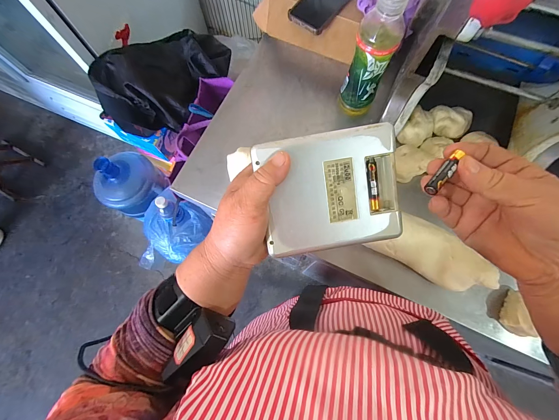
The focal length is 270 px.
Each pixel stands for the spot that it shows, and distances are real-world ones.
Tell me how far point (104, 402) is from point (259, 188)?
20.3cm

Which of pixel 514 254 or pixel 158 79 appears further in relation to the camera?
pixel 158 79

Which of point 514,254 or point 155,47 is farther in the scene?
point 155,47

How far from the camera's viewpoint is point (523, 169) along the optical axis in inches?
8.14

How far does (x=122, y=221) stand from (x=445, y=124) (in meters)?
1.406

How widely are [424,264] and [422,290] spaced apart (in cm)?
5.0

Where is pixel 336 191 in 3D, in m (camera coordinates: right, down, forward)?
(0.051, -0.017, 0.238)

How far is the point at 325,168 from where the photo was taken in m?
0.234

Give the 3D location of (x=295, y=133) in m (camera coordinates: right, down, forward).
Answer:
(0.033, -0.159, 0.550)

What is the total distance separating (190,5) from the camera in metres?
1.079

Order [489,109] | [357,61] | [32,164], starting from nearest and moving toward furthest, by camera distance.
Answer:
[357,61], [489,109], [32,164]

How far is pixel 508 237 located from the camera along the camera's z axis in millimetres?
202

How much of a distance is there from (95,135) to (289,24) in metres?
1.371

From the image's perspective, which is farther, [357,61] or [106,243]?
[106,243]

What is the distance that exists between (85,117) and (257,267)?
119.2cm

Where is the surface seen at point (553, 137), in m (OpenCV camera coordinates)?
(0.416, -0.110, 0.404)

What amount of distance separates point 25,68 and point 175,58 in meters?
0.891

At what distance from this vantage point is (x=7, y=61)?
1093mm

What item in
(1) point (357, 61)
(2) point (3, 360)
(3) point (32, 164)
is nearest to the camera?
(1) point (357, 61)

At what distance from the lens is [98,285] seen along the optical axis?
4.082ft

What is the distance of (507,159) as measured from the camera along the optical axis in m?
0.215

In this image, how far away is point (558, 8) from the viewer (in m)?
0.284

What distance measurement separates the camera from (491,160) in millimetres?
219
